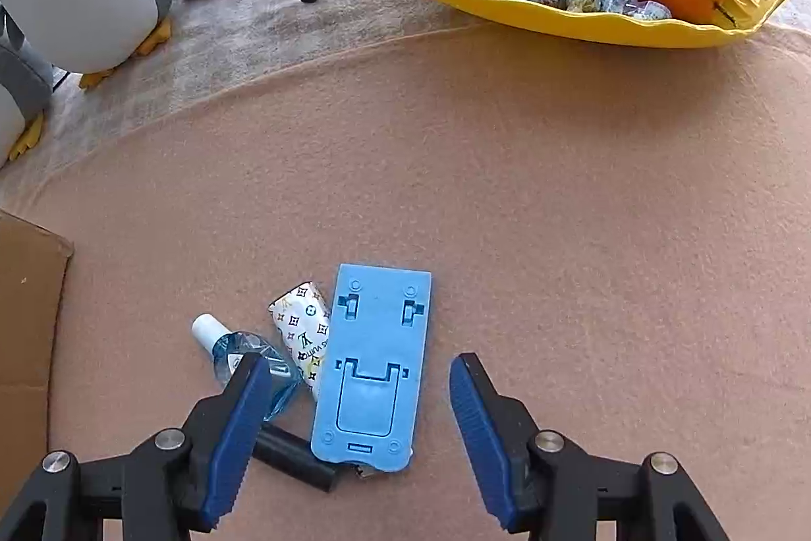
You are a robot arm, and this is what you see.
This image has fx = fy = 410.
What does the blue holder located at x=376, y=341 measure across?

1.4 inches

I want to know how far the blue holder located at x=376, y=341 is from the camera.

5.9 inches

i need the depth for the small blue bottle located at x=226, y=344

6.5 inches

